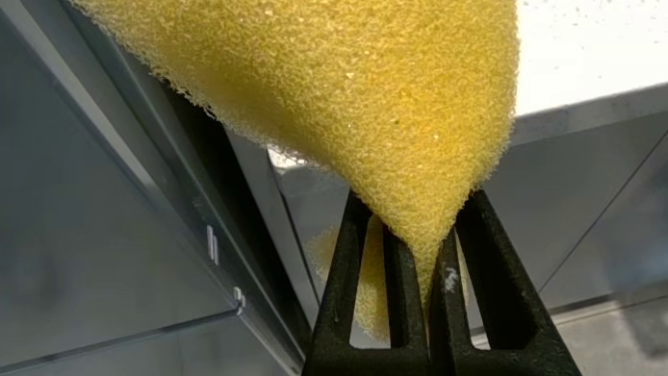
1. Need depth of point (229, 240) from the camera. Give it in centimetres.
44.1 centimetres.
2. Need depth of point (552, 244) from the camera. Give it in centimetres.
69.0 centimetres.
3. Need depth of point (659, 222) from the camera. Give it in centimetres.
71.5 centimetres.
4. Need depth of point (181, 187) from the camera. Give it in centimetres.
36.1 centimetres.
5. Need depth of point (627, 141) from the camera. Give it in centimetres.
48.2 centimetres.
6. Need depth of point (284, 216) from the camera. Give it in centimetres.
44.7 centimetres.
